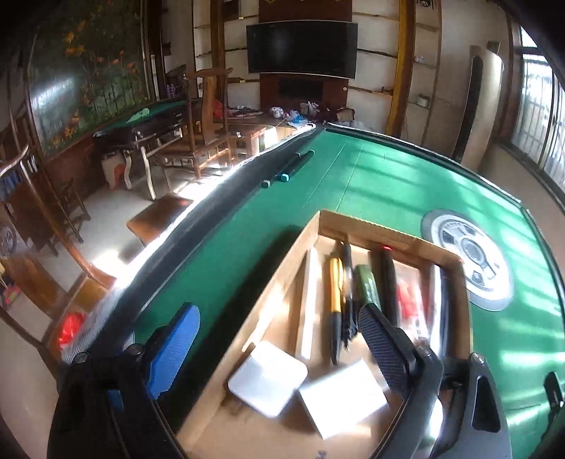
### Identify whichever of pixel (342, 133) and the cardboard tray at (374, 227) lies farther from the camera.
pixel (342, 133)

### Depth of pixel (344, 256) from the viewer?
~24 cm

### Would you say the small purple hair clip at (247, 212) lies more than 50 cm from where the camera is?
not found

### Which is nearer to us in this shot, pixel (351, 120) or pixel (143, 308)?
pixel (143, 308)

